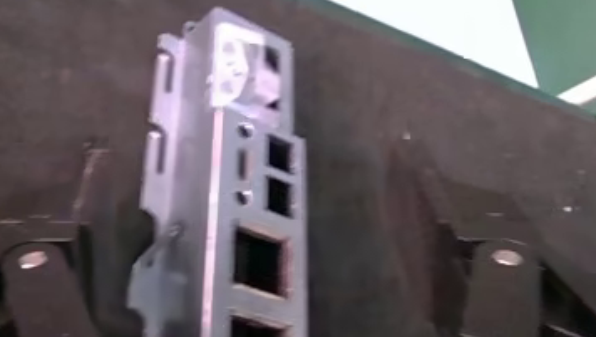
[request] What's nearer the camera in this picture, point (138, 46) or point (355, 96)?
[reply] point (138, 46)
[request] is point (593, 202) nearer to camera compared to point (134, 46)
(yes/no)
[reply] no
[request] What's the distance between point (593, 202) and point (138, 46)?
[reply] 19.6cm
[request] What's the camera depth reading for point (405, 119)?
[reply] 24.0cm
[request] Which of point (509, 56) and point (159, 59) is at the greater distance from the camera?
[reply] point (509, 56)
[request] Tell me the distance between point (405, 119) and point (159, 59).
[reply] 9.2cm
